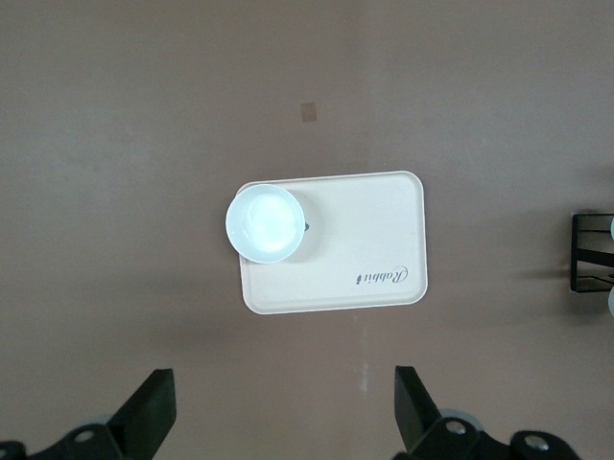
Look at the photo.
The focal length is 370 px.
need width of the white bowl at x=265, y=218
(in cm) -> 11.8
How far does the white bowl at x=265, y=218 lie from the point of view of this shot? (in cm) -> 59.0
